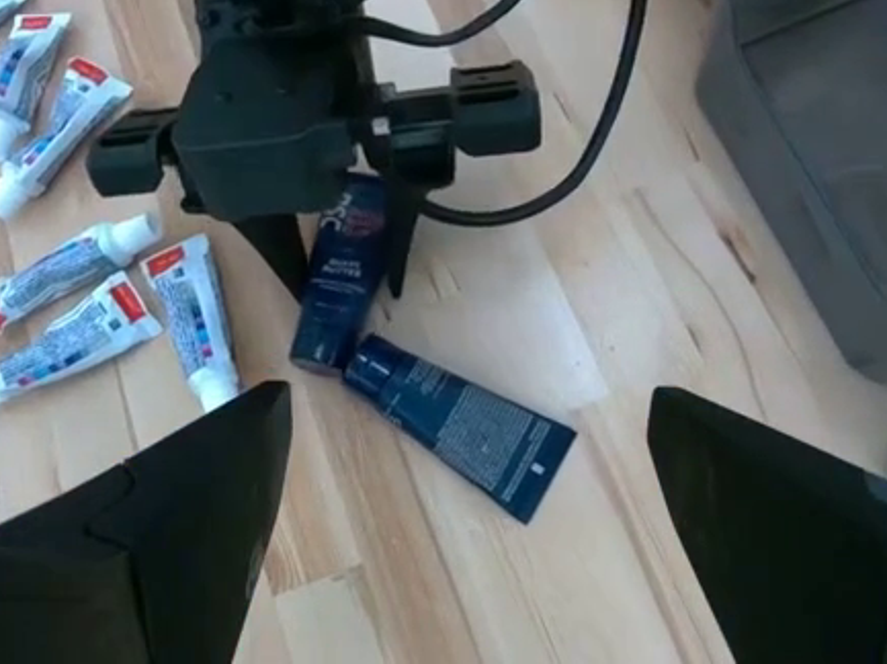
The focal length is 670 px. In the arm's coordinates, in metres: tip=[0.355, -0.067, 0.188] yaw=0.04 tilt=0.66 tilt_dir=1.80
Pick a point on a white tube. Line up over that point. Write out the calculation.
White tube: at (109, 324)
Where the gripper would land: (495, 463)
Gap right in the picture ≈ -0.187 m
Gap up in the picture ≈ 0.067 m
Picture right, in the arm's axes = (cos(yaw), sin(yaw)) = (cos(0.04), sin(0.04)) = (0.999, 0.040)
Picture up, in the arm's axes = (-sin(yaw), cos(yaw)) = (-0.040, 0.999)
Move = gap right · picture right + gap up · picture up = -0.187 · (0.999, 0.040) + 0.067 · (-0.040, 0.999) = (-0.189, 0.059) m
Goal = tip + move = (0.355, -0.067) + (-0.189, 0.059) = (0.166, -0.008) m
Distance to move = √((-0.189)² + 0.059²) = 0.198 m
Lined up before moving (within 0.02 m)? 0.198 ≥ 0.02, so no
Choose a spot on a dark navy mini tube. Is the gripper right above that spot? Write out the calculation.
Dark navy mini tube: at (504, 445)
Where the gripper would land: (495, 463)
Gap right in the picture ≈ 0.004 m
Gap up in the picture ≈ 0.007 m
Picture right, in the arm's axes = (cos(yaw), sin(yaw)) = (cos(0.04), sin(0.04)) = (0.999, 0.040)
Picture up, in the arm's axes = (-sin(yaw), cos(yaw)) = (-0.040, 0.999)
Move = gap right · picture right + gap up · picture up = 0.004 · (0.999, 0.040) + 0.007 · (-0.040, 0.999) = (0.004, 0.007) m
Goal = tip + move = (0.355, -0.067) + (0.004, 0.007) = (0.359, -0.060) m
Distance to move = √(0.004² + 0.007²) = 0.008 m
Lined up (within 0.02 m)? 0.008 < 0.02, so yes
